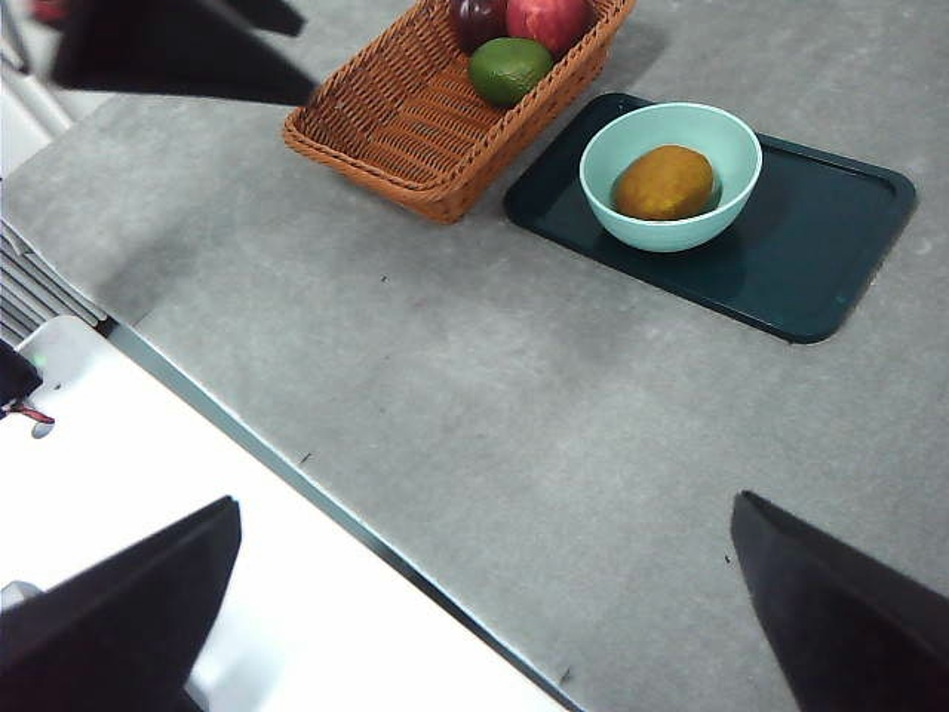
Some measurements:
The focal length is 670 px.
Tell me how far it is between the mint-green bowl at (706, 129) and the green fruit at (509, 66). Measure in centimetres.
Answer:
17 centimetres
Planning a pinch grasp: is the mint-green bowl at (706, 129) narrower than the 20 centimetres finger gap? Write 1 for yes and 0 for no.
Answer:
1
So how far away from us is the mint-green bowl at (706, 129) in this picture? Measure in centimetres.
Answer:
49 centimetres
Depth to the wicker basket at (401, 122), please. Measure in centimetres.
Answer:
62 centimetres
